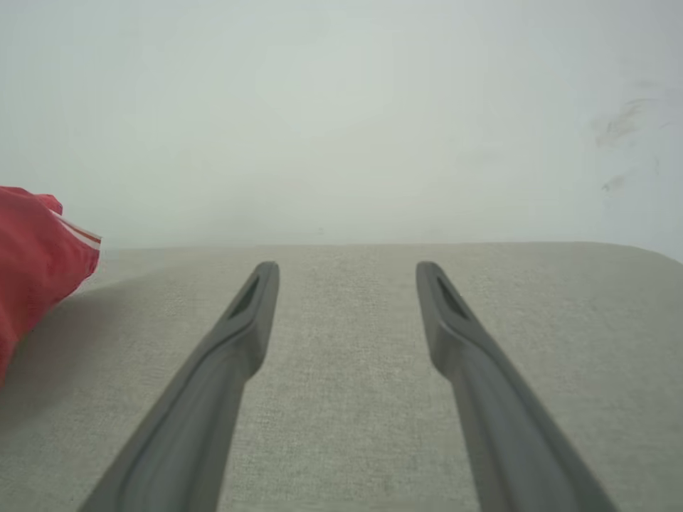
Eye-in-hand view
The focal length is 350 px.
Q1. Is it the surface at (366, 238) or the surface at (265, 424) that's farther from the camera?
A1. The surface at (366, 238)

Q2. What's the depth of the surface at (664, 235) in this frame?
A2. Approximately 559 mm

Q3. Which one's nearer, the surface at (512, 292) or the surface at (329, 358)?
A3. The surface at (329, 358)

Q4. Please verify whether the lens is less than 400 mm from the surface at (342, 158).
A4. No

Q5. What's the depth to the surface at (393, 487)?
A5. Approximately 194 mm

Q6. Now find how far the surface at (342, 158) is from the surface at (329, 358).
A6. Approximately 369 mm

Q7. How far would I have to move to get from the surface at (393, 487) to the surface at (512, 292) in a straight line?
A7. Approximately 221 mm

